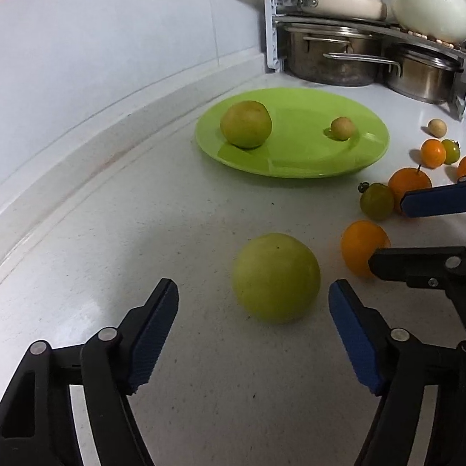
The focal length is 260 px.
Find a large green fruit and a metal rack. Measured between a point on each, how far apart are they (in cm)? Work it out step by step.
Large green fruit: pixel (276, 272), depth ≈ 12.5 cm
Metal rack: pixel (281, 9), depth ≈ 40.4 cm
Gap in the image plane ≈ 44.1 cm
Depth gap = 40.4 − 12.5 = 27.9 cm
Total distance = √(gap in the image plane² + depth gap²) = √(44.1² + 27.9²) = 52.2 cm
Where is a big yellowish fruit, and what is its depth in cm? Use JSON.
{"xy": [245, 122], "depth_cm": 24.1}
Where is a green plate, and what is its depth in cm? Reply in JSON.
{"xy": [299, 149], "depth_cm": 26.5}
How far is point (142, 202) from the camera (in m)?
0.231
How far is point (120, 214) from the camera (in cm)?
22.2
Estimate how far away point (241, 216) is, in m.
0.210
